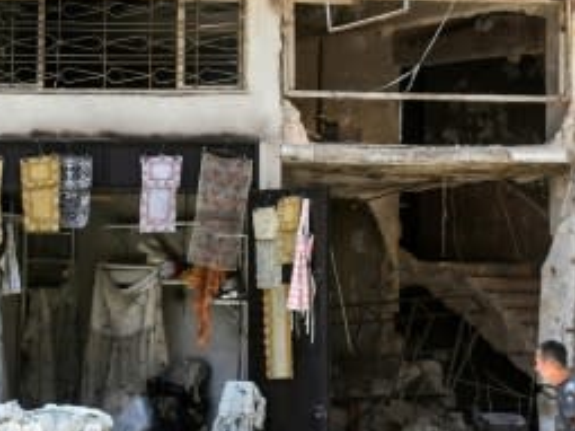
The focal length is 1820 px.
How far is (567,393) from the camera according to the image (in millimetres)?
11118

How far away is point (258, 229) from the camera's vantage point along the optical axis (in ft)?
51.1

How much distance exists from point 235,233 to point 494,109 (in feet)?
24.6

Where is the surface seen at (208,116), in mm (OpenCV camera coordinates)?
(-707, -888, 16244)

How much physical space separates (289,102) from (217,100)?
660mm

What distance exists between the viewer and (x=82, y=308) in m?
18.4

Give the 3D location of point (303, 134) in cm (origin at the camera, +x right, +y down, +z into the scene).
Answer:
(14, -73, 1640)

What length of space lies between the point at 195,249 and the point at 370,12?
4.84 metres

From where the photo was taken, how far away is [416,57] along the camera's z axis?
72.3 ft

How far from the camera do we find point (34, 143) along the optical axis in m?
16.0

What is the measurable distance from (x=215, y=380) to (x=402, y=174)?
2717mm

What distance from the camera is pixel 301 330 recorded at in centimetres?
1540

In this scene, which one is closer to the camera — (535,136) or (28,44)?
(28,44)

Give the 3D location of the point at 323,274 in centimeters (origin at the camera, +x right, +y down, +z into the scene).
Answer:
(30, 49, 1543)

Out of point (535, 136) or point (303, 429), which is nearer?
point (303, 429)

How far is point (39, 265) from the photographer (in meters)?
18.3

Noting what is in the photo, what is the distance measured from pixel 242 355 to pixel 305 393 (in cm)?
107

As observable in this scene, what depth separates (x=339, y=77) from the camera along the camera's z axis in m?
21.3

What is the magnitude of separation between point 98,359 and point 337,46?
17.4 feet

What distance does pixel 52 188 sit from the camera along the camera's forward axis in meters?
15.8
